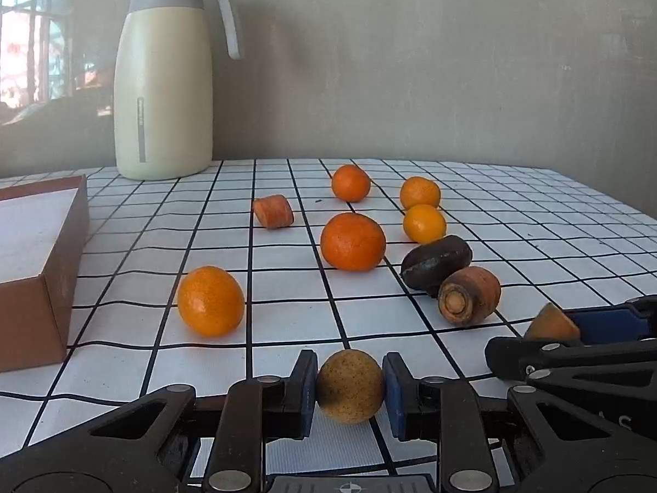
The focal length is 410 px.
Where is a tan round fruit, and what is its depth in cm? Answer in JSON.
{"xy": [349, 378], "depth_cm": 13.2}
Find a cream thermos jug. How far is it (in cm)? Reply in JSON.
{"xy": [163, 88], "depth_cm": 42.3}
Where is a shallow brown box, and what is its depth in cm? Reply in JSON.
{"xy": [7, 323], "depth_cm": 13.9}
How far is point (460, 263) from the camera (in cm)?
23.7
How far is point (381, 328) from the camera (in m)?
0.22
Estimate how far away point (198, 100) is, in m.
0.46
